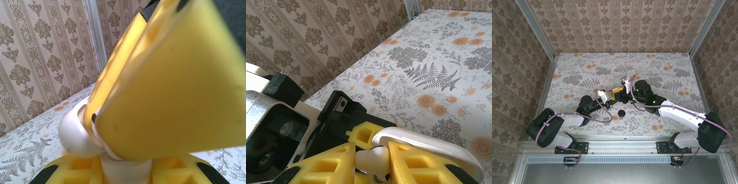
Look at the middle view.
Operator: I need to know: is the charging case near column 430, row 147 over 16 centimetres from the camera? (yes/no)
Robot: No.
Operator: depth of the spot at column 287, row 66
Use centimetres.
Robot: 57.9 centimetres.
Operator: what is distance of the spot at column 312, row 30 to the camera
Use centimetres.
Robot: 56.6 centimetres.
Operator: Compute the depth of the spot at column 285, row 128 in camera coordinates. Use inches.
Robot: 3.4 inches.
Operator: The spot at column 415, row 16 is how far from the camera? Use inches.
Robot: 29.2 inches.
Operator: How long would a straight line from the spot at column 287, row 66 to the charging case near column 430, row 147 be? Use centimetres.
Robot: 62.5 centimetres.
